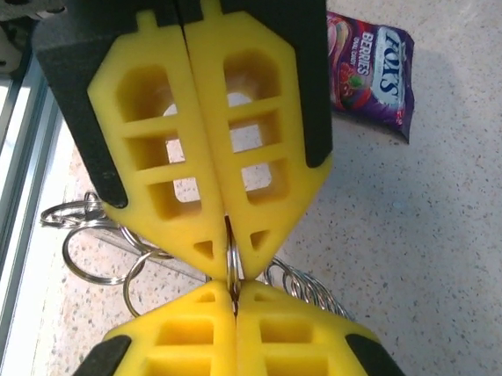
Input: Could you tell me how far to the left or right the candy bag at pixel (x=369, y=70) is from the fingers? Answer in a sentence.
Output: Lining my fingers up with the candy bag at pixel (x=369, y=70) takes a sideways move of 0.128 metres right.
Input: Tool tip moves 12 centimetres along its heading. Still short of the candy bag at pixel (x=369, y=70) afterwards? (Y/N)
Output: Y
